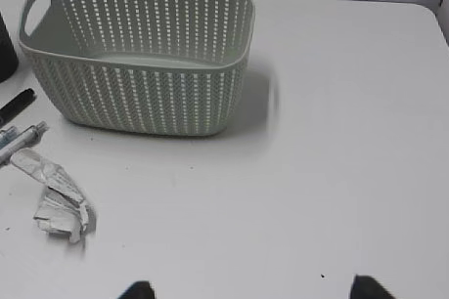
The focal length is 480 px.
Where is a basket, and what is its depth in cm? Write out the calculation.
Position in the image: (142, 68)
Opposite edges: (31, 68), (246, 68)
Size in the image = 246 - 31 = 215 px
Actual size ~ 18.8 cm
Distance from the camera = focal length * actual size / size in the image = 480 * 18.8 / 215 = 42.0 cm
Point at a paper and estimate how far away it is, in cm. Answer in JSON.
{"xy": [58, 195], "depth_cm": 41.7}
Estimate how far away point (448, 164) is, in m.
0.484
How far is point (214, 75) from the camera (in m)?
0.415
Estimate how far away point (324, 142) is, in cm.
49.4
